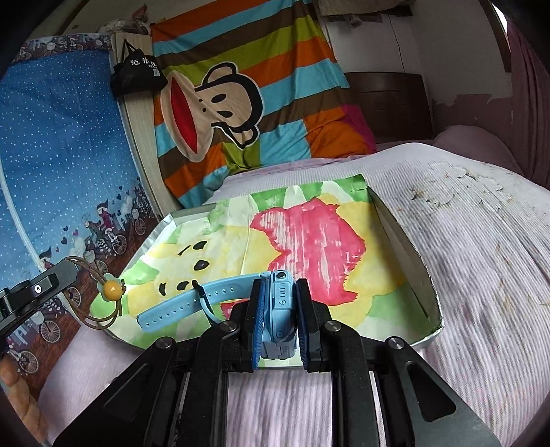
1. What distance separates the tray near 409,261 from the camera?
7.2 in
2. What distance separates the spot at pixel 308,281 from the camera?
8.5 in
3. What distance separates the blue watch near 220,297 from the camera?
5.5 in
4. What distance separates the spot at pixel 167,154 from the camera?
45.2 in
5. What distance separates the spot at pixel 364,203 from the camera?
11.0 in
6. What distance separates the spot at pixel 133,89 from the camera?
30.5 in
